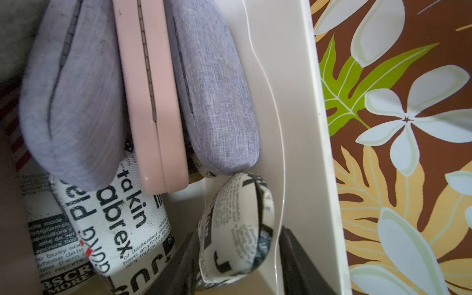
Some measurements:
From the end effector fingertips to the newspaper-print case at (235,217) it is 0.6 inches.
